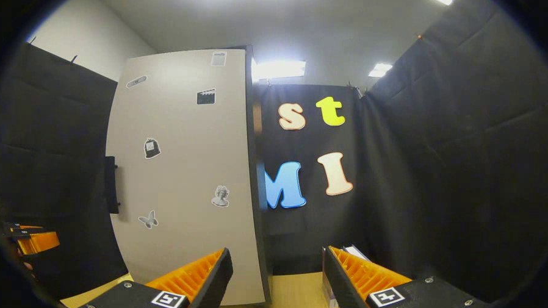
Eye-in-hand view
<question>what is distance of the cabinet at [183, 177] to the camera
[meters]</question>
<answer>around 0.40 metres</answer>
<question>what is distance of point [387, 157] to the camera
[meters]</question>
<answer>around 0.96 metres</answer>
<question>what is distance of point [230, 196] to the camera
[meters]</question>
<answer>around 0.39 metres</answer>
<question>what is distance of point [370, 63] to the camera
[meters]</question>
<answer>around 2.43 metres</answer>
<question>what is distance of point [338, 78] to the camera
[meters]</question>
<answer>around 2.95 metres</answer>
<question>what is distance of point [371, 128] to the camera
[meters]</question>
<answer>around 1.14 metres</answer>
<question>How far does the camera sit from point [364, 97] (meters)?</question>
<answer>around 1.29 metres</answer>
